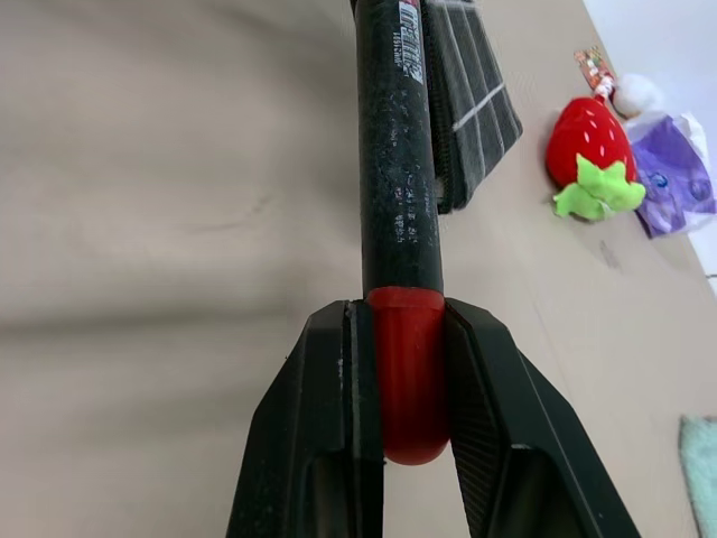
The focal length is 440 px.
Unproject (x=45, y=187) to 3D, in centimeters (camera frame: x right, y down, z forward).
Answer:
(-10.9, -3.0, 15.6)

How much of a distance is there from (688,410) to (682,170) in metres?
0.24

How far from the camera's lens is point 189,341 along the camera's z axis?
168 mm

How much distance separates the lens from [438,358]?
0.08 m

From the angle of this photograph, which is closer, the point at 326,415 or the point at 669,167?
the point at 326,415

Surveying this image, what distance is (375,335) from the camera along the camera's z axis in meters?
0.09

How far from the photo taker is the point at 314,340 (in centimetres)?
7.5

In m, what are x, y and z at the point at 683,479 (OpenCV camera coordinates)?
(0.274, 0.172, 0.360)

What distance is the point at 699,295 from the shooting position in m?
0.50

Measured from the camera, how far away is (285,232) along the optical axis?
8.20 inches

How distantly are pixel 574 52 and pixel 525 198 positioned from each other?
0.29m

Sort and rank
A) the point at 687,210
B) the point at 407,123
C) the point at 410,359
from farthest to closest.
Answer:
the point at 687,210
the point at 407,123
the point at 410,359

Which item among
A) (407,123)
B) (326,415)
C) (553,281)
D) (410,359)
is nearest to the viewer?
(326,415)

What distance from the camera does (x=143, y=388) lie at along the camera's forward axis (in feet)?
0.51

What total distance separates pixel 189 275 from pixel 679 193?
483mm

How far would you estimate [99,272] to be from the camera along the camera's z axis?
0.517 feet

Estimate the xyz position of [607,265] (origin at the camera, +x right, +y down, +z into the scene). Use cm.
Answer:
(22.9, -0.5, 39.2)

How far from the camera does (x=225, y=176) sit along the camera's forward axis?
0.653 ft

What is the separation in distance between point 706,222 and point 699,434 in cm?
21.9

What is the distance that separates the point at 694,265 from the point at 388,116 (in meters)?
0.58

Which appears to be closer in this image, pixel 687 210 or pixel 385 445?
pixel 385 445

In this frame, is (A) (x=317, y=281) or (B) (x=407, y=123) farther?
(A) (x=317, y=281)

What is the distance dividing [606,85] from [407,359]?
0.55 meters
